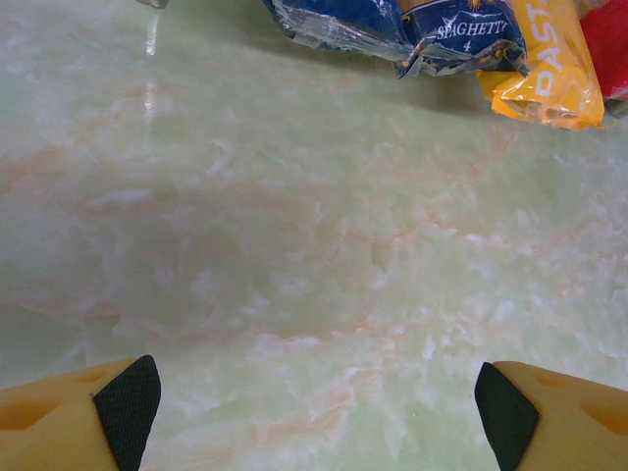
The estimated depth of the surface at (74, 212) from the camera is 19.0 centimetres.
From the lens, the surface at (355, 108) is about 27.7 centimetres away.
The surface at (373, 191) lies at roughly 26.1 centimetres from the camera.
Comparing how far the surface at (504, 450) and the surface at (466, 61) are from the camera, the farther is the surface at (466, 61).
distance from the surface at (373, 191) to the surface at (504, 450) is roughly 19.4 centimetres
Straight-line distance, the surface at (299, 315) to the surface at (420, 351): 8.1 centimetres.
